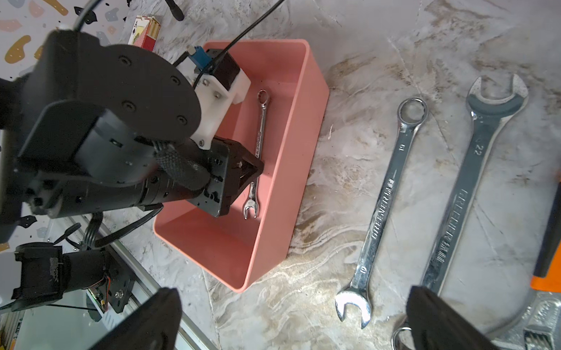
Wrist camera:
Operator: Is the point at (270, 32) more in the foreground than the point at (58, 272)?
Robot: yes
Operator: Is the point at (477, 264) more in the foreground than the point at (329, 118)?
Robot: yes
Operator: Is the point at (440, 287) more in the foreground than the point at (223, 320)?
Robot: yes
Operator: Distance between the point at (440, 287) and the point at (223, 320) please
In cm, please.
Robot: 27.3
